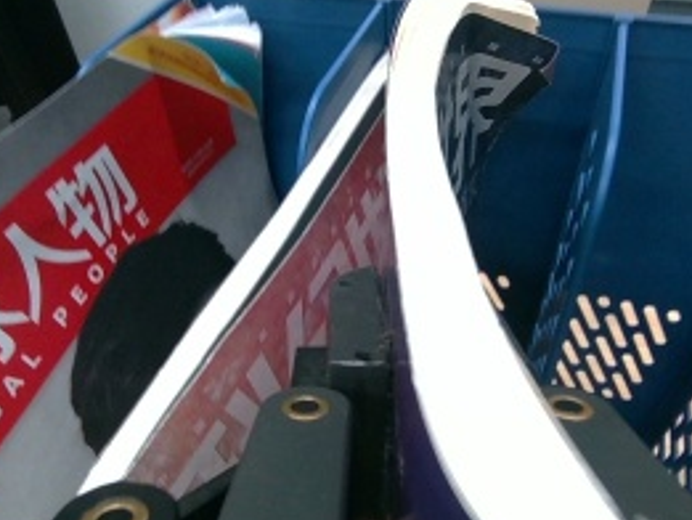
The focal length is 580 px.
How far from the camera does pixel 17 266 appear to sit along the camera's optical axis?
0.18 meters

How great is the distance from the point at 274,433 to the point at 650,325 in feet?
0.89

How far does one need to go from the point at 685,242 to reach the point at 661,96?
72 millimetres

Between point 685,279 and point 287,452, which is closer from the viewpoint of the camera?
point 287,452

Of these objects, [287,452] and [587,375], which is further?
[587,375]

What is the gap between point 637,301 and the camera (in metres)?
0.28

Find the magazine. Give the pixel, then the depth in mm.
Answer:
(14,306), 176 mm

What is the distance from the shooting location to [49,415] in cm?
18.5

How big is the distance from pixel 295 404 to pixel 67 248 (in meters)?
0.15

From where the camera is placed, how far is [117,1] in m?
1.63

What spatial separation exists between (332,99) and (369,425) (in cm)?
12.1

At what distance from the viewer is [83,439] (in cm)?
19.5

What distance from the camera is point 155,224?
0.22 meters

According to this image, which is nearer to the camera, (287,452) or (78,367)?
(287,452)

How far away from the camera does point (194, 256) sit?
9.66 inches

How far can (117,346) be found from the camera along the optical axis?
21.0cm

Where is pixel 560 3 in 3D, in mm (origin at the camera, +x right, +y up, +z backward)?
(481, 572, -1295)

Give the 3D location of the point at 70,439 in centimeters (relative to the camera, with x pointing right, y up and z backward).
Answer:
(-9.3, -6.0, -19.1)
